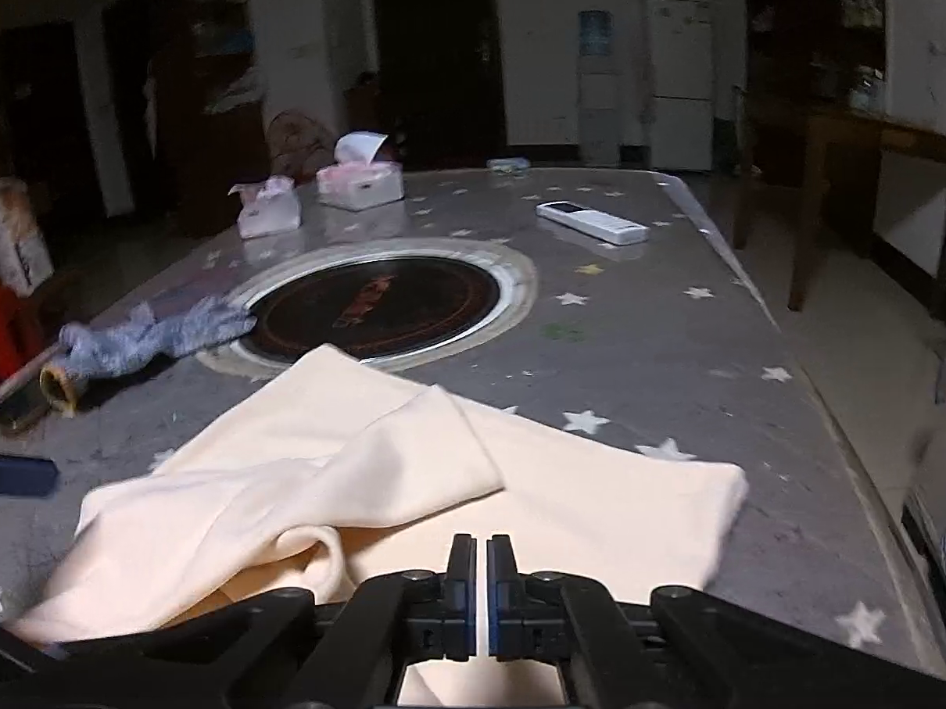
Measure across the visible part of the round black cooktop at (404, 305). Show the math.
Physical size ≈ 22.0 cm
Endpoints: (257, 320), (499, 296)
Size in the image = √((499 − 257)² + (320 − 296)²) = 243 px
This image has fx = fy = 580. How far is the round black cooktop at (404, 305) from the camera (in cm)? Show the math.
Depth = focal length × physical size ÷ size in the image = 580 × 22.0 ÷ 243 = 52.5 cm
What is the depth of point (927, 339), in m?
1.762
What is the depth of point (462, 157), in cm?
451.2
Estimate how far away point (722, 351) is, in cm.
38.9
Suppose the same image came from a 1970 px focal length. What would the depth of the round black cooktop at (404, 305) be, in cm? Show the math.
Depth = focal length × physical size ÷ size in the image = 1970 × 22.0 ÷ 243 = 178.4 cm
